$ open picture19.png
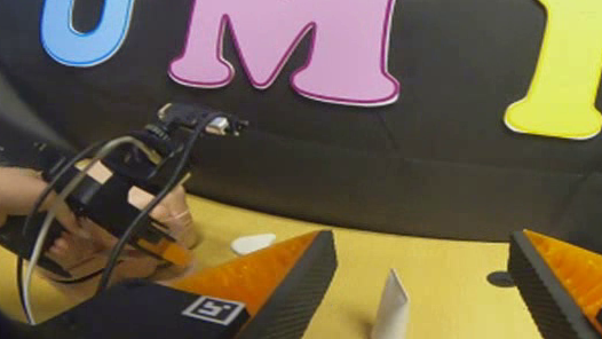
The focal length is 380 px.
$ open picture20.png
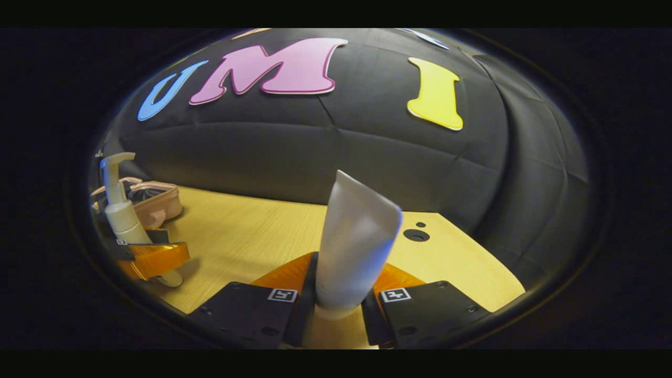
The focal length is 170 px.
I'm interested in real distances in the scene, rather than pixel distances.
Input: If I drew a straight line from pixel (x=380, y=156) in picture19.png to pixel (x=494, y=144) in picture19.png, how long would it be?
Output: 171 millimetres.
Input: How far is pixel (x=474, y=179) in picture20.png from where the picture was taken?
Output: 365 millimetres.
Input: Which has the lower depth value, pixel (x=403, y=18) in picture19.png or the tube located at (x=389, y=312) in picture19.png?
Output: The tube located at (x=389, y=312) in picture19.png.
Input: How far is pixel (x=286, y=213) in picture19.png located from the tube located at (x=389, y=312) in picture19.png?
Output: 358 millimetres.
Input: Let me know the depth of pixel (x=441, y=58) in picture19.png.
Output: 440 millimetres.
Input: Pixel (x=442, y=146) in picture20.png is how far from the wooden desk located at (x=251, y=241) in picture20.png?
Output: 451 millimetres.
